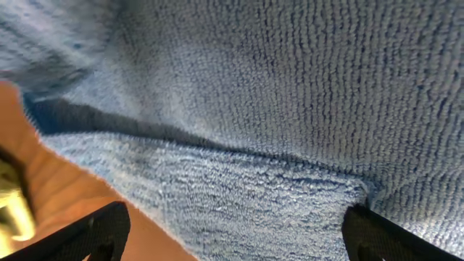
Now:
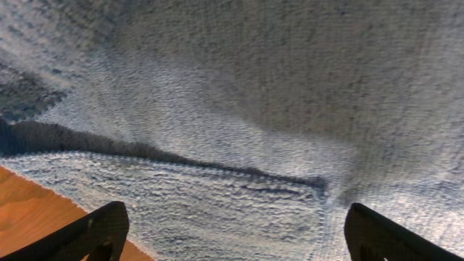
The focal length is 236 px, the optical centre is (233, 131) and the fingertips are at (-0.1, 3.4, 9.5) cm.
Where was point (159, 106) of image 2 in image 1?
[181, 82]
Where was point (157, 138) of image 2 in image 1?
[182, 118]
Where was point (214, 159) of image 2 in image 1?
[243, 142]
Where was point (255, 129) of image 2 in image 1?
[290, 105]
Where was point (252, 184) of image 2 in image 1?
[289, 173]
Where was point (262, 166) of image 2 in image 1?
[299, 150]
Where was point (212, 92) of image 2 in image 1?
[237, 61]
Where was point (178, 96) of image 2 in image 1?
[201, 69]
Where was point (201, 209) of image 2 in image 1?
[232, 200]
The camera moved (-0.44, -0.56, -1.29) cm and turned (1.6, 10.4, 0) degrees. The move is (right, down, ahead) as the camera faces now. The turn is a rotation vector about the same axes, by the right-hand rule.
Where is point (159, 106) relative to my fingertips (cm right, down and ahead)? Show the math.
Same point in image 1: (181, 82)
Lens distortion: small
With the camera's turn undone = (181, 82) rotated by (-1.6, -10.4, 0) degrees = (134, 86)
Disparity in x = 134 − 159 = -25 px
Pixels from centre = 134 − 233 = -99 px
Depth = (focal length × move right − pixels from centre × move ahead) / disparity = (236 × (-0.44) − (-99) × (-1.29)) / (-25) = (-103.84 − 127.71) / (-25) = -231.55 / (-25) = 9.3 cm
Right of the camera = (x − centre x) × depth / focal length = (159 − 233) × 9.3 / 236 = -2.9 cm
Down from the camera = (y − centre y) × depth / focal length = (106 − 131) × 9.3 / 236 = -1.0 cm
Offset = (right, down, depth) − fingertips = (-2.9, -1.0, 9.3) − (-0.1, 3.4, 9.5) = (-2.8, -4.4, -0.2) cm
Would the fingertips close on that exact spot? no
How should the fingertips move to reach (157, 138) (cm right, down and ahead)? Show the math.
Same point in image 1: (182, 118)
Lens distortion: small
With the camera's turn undone = (182, 118) rotated by (-1.6, -10.4, 0) degrees = (135, 124)
Disparity in x = 135 − 157 = -22 px
Pixels from centre = 135 − 233 = -98 px
Depth = (focal length × move right − pixels from centre × move ahead) / disparity = (236 × (-0.44) − (-98) × (-1.29)) / (-22) = (-103.84 − 126.42) / (-22) = -230.26 / (-22) = 10.5 cm
Right of the camera = (x − centre x) × depth / focal length = (157 − 233) × 10.5 / 236 = -3.4 cm
Down from the camera = (y − centre y) × depth / focal length = (138 − 131) × 10.5 / 236 = 0.3 cm
Offset = (right, down, depth) − fingertips = (-3.4, 0.3, 10.5) − (-0.1, 3.4, 9.5) = (-3.3, -3.1, 1.0) cm
Would the fingertips close on that exact spot? no
